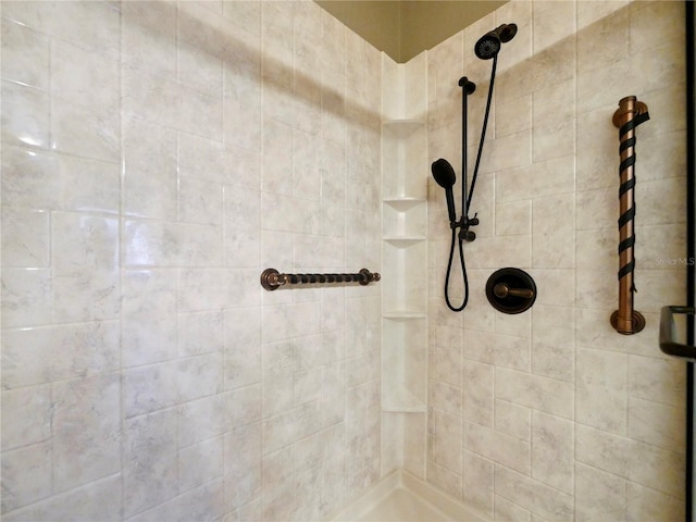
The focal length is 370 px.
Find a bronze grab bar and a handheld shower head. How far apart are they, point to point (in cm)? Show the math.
Bronze grab bar: at (628, 213), depth ≈ 97.5 cm
Handheld shower head: at (446, 183), depth ≈ 133.4 cm
Gap across the image ≈ 41.6 cm
Depth gap = 133.4 − 97.5 = 35.9 cm
Distance = √(gap across the image² + depth gap²) = √(41.6² + 35.9²) = 54.9 cm
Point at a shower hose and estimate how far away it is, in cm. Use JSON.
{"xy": [467, 200], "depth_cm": 133.6}
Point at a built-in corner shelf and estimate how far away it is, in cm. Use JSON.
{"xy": [404, 265], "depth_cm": 158.4}
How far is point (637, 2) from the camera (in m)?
1.02
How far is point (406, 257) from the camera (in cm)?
157.8
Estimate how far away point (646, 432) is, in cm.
100.6
